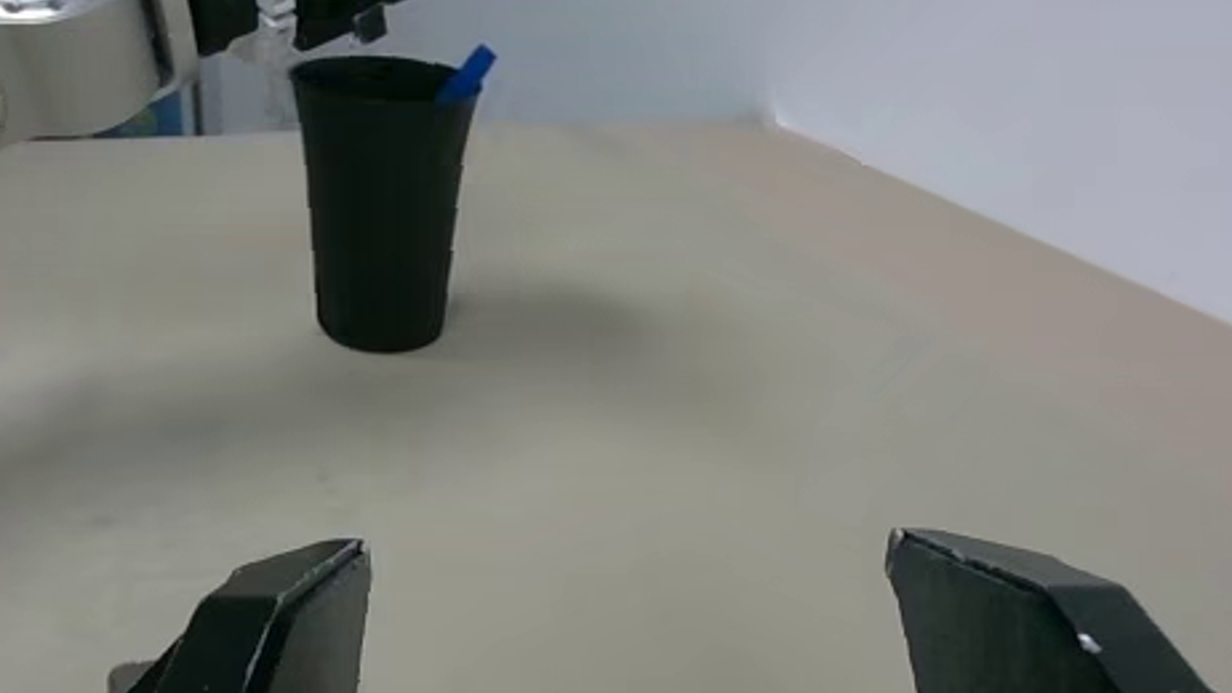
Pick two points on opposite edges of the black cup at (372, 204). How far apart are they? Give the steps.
Actual size ≈ 6.1 cm
Edges: (312, 211), (458, 195)
Size in pixels = √((458 - 312)² + (211 - 195)²) = 147 px
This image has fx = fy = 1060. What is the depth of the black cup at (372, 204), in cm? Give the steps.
Distance from the camera = focal length × actual size / size in pixels = 1060 × 6.1 / 147 = 44.0 cm
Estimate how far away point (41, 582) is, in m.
0.310
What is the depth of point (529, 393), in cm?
43.5
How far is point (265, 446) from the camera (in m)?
0.383
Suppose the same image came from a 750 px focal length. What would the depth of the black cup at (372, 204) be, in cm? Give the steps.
Distance from the camera = focal length × actual size / size in pixels = 750 × 6.1 / 147 = 31.1 cm
